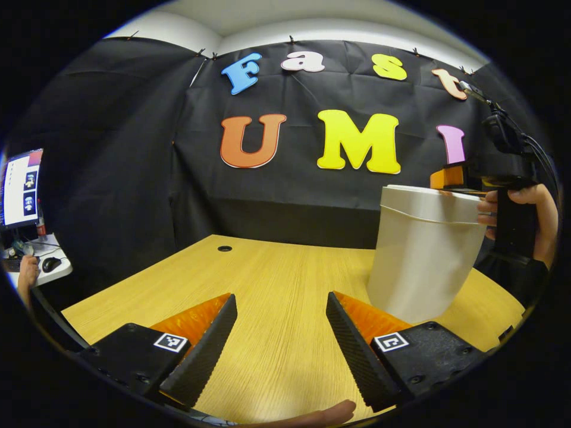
<question>What distance separates the white garbage bin at (421, 255) from the camera?</question>
<answer>22.6 centimeters</answer>
<question>What distance is there between the white garbage bin at (421, 255) and pixel (138, 173)?</question>
<answer>93.1 centimeters</answer>
<question>How far back from the lens is pixel (138, 173)?</question>
<answer>59.9 centimeters</answer>
<question>Checking: how far is the wooden desk at (264, 285) from my camera right now?</question>
<answer>40.6 centimeters</answer>
